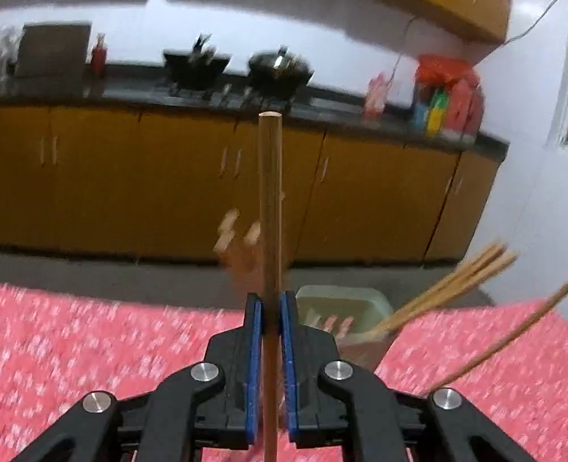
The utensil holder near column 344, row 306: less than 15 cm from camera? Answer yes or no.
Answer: no
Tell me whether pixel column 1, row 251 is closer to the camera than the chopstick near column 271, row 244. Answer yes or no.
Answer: no
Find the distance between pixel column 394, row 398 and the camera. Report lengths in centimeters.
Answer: 6.9
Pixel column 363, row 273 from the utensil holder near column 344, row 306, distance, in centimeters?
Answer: 156.4
